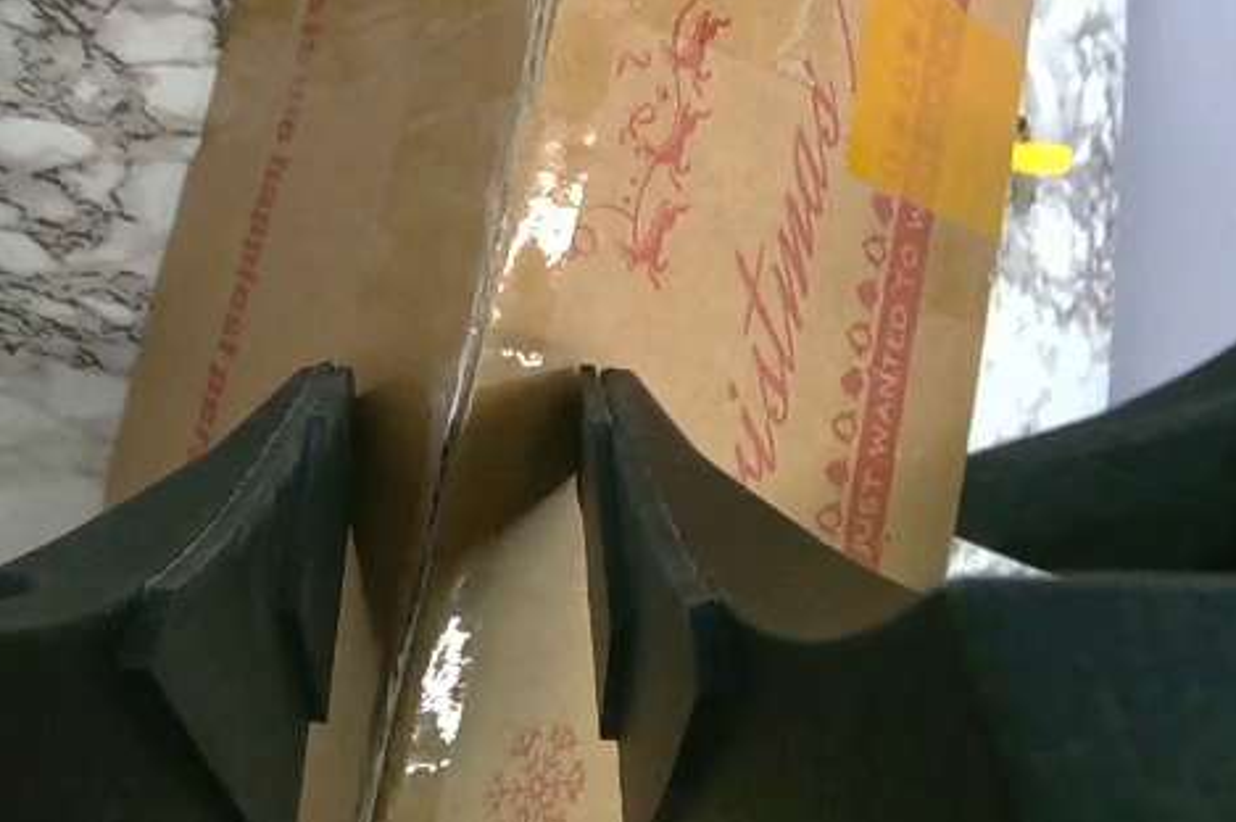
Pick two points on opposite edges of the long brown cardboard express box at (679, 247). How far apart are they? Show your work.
Real size ≈ 17.3 cm
Edge pixels: (192, 171), (985, 296)
Apparent size = √((985 - 192)² + (296 - 171)²) = 803 px
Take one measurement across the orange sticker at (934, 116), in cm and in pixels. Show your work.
Real size ≈ 4.3 cm
Edge pixels: (921, 207), (951, 1)
Apparent size = √((951 - 921)² + (207 - 1)²) = 208 px
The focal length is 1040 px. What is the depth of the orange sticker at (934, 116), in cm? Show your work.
Depth = focal length · real size / apparent size = 1040 · 4.3 / 208 = 21.5 cm
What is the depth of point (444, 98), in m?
0.157
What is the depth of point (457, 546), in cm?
13.6
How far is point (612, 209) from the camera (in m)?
0.152
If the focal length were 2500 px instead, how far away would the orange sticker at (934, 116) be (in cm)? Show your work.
Depth = focal length · real size / apparent size = 2500 · 4.3 / 208 = 51.7 cm
